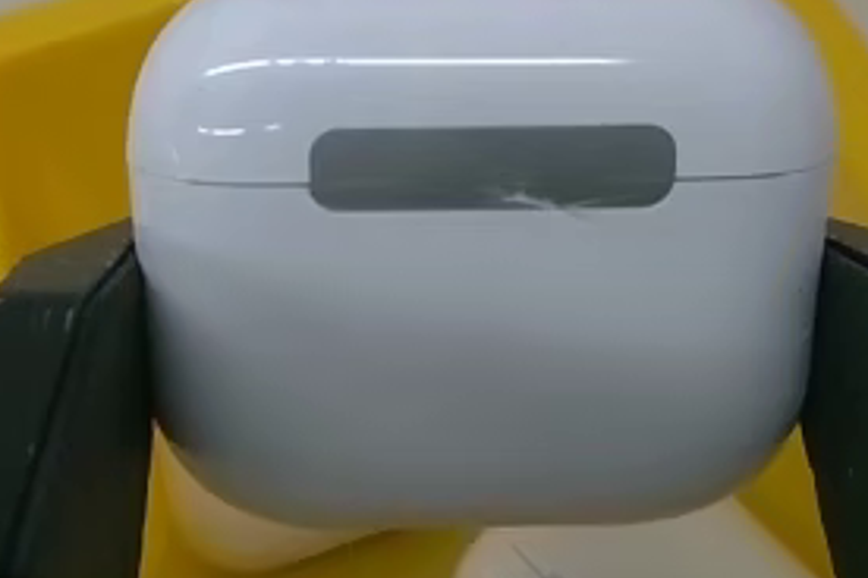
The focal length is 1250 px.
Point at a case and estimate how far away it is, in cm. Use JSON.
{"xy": [476, 224], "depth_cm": 8.2}
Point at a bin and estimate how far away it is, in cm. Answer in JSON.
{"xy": [20, 102], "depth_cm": 18.4}
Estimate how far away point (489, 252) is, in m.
0.082
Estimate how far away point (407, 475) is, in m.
0.088
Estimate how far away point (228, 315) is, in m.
0.085
